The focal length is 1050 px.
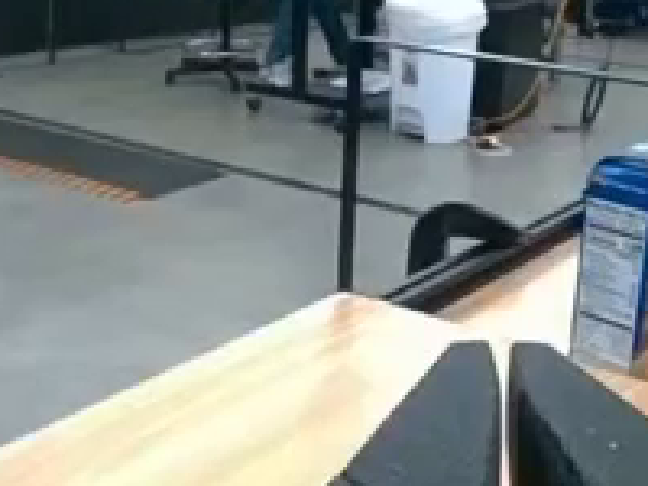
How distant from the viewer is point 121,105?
5047 millimetres

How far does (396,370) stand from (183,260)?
2.743m

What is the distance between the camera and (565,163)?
4.248 m

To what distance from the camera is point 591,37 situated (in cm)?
560.1

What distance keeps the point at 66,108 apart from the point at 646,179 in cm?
465.0

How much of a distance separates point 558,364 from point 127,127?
15.245 feet

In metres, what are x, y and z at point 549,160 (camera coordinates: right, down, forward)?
(0.939, -0.344, 4.295)

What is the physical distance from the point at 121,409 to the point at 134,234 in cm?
296.5

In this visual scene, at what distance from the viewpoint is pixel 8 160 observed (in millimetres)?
4099

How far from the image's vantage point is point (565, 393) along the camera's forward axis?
90mm

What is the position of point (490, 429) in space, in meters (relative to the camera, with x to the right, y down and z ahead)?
(0.013, 0.015, 0.083)

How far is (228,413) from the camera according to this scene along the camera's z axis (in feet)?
1.420

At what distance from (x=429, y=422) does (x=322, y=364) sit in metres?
0.393

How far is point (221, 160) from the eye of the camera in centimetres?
417.1

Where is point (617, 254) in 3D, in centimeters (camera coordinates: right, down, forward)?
(15.3, 0.6, 53.9)

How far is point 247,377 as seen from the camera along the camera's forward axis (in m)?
0.465

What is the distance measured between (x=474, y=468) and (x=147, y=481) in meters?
0.326

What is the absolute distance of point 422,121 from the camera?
456.9 cm
